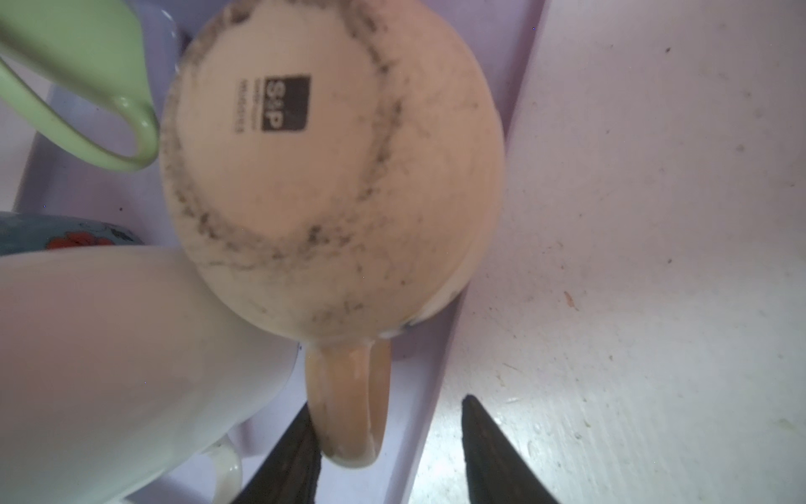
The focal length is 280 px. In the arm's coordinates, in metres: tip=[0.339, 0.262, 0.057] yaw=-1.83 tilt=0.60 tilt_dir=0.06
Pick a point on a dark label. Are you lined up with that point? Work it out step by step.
Dark label: pixel (286, 91)
Going straight down, the gripper lands at: (383, 411)
Error right in the image ≈ -0.009 m
Error up in the image ≈ 0.076 m
Image right, in the arm's axes = (cos(yaw), sin(yaw)) = (cos(-1.83), sin(-1.83)) = (-0.256, -0.967)
Image up, in the arm's axes = (-sin(yaw), cos(yaw)) = (0.967, -0.256)
Move = error right · image right + error up · image up = -0.009 · (-0.256, -0.967) + 0.076 · (0.967, -0.256) = (0.076, -0.011) m
Target = tip + move = (0.339, 0.262) + (0.076, -0.011) = (0.415, 0.251) m
Distance to move = √(0.076² + (-0.011)²) = 0.077 m
Lined up (within 0.02 m)? 0.077 ≥ 0.02, so no
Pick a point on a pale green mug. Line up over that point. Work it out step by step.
Pale green mug: pixel (77, 40)
Going straight down, the gripper lands at: (383, 411)
Error right in the image ≈ -0.126 m
Error up in the image ≈ 0.135 m
Image right, in the arm's axes = (cos(yaw), sin(yaw)) = (cos(-1.83), sin(-1.83)) = (-0.256, -0.967)
Image up, in the arm's axes = (-sin(yaw), cos(yaw)) = (0.967, -0.256)
Move = error right · image right + error up · image up = -0.126 · (-0.256, -0.967) + 0.135 · (0.967, -0.256) = (0.163, 0.087) m
Target = tip + move = (0.339, 0.262) + (0.163, 0.087) = (0.502, 0.349) m
Distance to move = √(0.163² + 0.087²) = 0.185 m
Lined up to begin with (within 0.02 m)? 0.185 ≥ 0.02, so no
